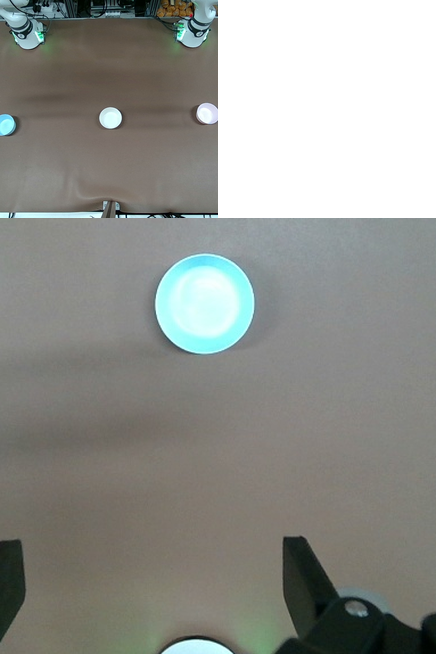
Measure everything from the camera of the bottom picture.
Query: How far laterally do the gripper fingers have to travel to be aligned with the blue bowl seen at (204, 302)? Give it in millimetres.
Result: right 42
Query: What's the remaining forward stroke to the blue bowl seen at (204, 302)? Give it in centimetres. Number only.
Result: 41.4
